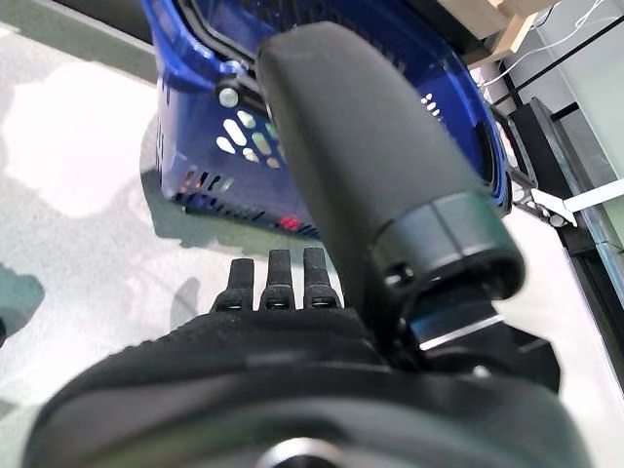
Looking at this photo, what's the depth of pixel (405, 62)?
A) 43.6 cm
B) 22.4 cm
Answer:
A) 43.6 cm
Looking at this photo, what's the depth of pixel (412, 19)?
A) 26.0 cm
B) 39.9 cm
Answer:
B) 39.9 cm
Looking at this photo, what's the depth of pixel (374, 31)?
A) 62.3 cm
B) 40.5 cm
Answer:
B) 40.5 cm
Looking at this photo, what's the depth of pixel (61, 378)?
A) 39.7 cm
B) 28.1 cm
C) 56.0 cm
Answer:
B) 28.1 cm
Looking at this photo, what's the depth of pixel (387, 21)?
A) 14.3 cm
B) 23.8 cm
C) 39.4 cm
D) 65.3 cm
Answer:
C) 39.4 cm
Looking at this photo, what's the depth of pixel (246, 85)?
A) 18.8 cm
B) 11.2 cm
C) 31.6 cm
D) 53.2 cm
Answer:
A) 18.8 cm
